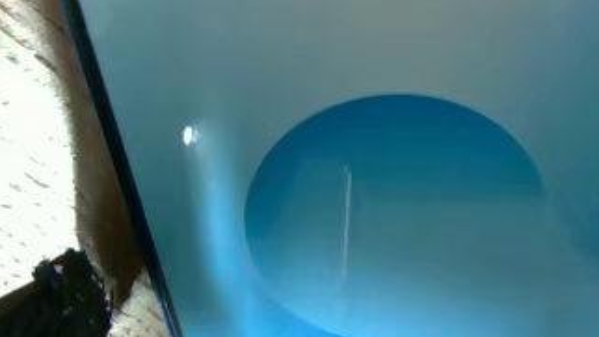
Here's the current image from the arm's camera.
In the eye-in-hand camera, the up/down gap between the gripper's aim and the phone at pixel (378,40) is four centimetres up.
